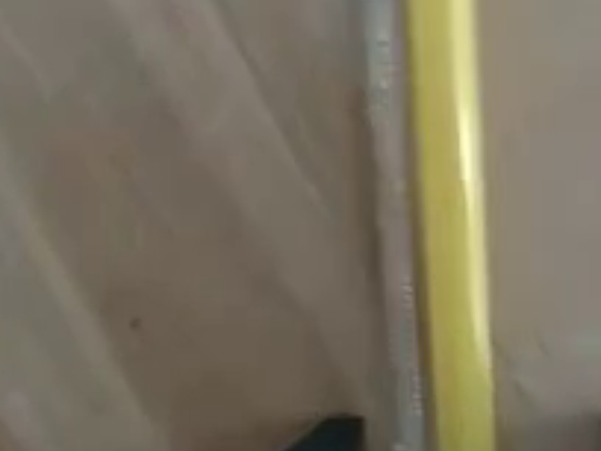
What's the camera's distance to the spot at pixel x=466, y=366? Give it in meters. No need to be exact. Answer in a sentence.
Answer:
It's about 0.10 meters away.
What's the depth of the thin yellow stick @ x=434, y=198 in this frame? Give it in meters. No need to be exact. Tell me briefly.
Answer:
Depth: 0.09 meters.
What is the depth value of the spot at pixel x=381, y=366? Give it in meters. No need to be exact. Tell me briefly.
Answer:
Estimated at 0.10 meters.
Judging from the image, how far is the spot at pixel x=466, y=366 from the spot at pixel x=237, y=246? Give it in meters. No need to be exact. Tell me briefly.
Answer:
About 0.03 meters apart.
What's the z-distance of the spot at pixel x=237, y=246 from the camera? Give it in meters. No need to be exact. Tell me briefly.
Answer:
Estimated at 0.10 meters.
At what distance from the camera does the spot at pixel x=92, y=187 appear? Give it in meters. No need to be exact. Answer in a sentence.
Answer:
I'd say 0.10 meters.
